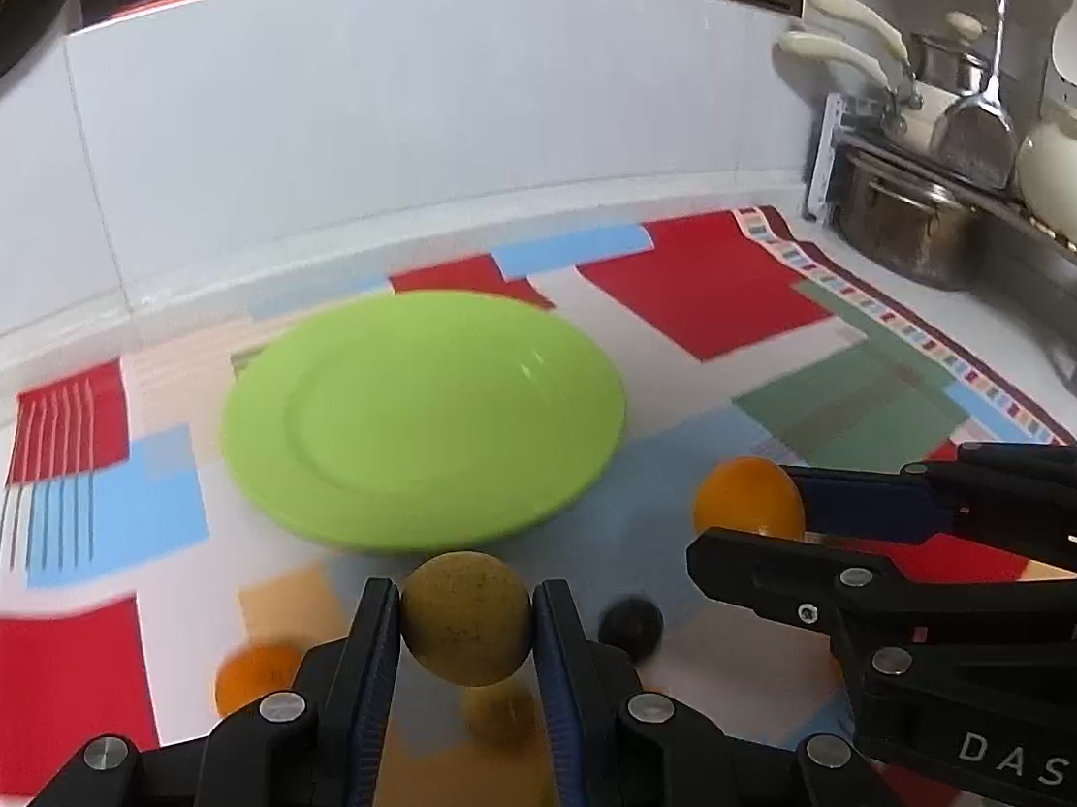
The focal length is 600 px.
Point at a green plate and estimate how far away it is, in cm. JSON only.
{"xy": [421, 419], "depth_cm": 32.2}
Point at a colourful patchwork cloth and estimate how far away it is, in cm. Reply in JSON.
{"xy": [135, 568], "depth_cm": 25.2}
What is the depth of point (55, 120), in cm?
26.2
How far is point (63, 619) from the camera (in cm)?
22.4
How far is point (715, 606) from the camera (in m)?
0.232
